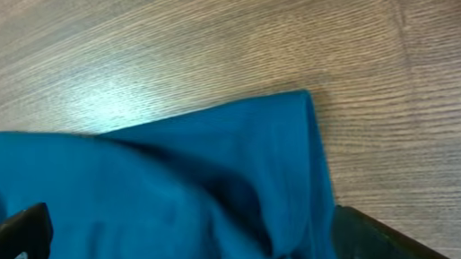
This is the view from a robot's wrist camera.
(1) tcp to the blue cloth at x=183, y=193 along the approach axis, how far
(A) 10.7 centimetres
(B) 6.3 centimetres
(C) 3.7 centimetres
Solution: (A)
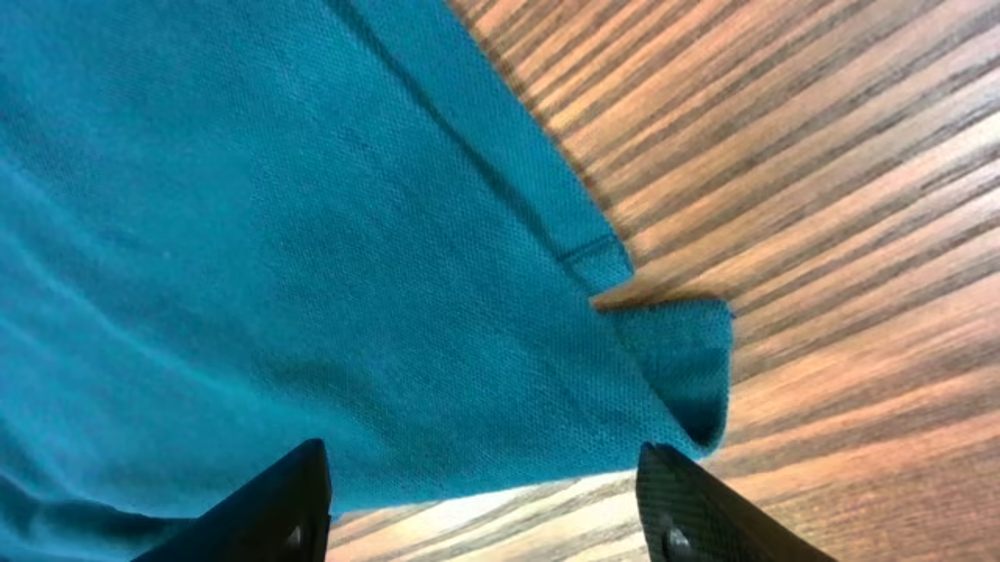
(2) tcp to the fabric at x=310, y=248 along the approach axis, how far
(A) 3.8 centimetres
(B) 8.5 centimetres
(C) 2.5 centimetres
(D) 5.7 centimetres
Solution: (D)
